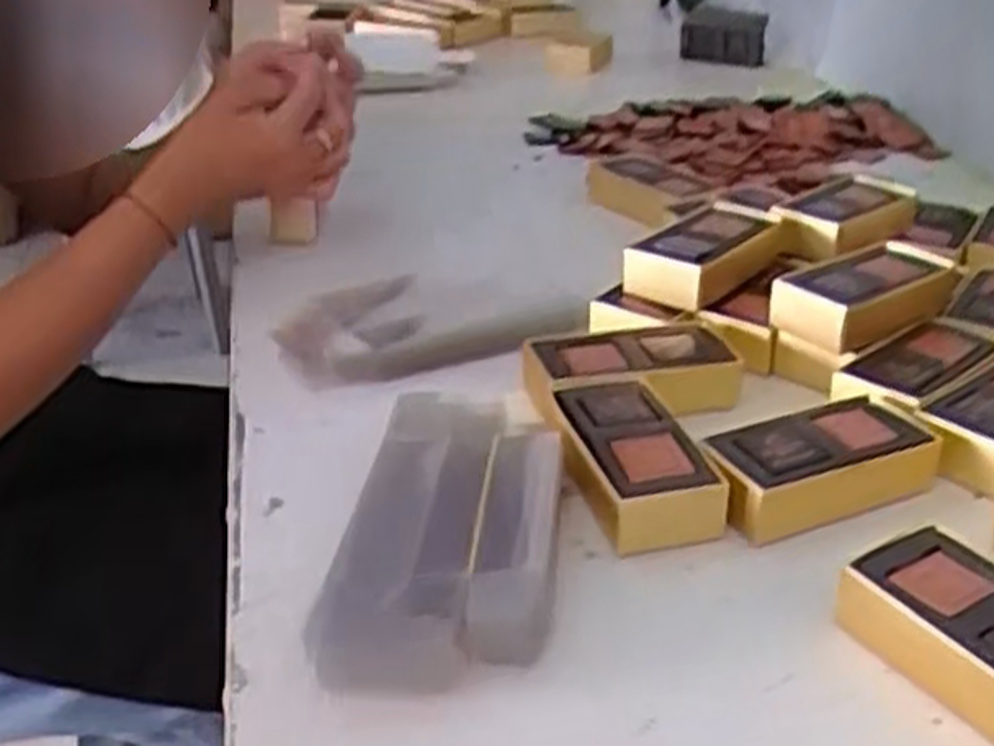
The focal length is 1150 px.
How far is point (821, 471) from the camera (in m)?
0.564
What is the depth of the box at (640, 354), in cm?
65.9
